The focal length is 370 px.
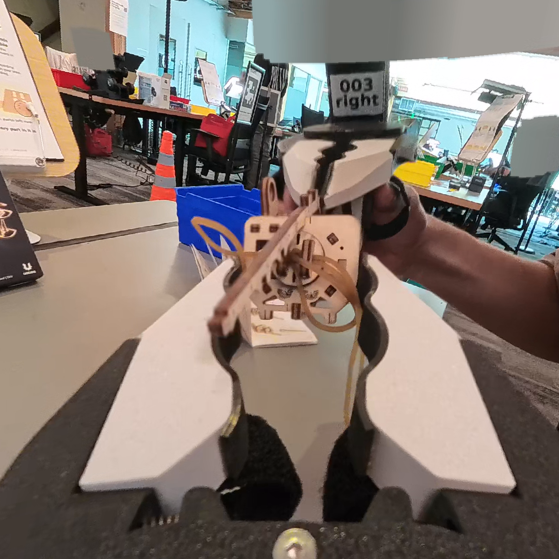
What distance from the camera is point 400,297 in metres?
0.107

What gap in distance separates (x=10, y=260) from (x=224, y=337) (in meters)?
0.480

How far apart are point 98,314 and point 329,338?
29.1 centimetres

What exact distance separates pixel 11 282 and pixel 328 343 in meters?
0.396

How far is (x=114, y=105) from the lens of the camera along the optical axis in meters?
2.591

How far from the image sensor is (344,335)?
50.9 centimetres

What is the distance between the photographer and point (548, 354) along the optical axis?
354 millimetres

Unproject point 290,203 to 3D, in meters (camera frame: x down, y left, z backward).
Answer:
(-0.051, -0.010, -0.253)

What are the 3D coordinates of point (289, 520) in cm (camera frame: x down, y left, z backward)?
(17.4, -0.9, -25.4)

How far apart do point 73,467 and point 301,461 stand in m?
0.270

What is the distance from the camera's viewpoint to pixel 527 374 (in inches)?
69.90

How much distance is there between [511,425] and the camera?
6.7cm

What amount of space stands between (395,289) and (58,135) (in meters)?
0.643

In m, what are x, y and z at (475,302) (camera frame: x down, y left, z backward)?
(0.025, -0.199, -0.354)

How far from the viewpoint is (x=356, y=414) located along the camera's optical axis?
0.074 meters

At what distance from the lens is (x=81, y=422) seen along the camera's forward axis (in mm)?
73

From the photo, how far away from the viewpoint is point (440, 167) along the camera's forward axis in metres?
2.727
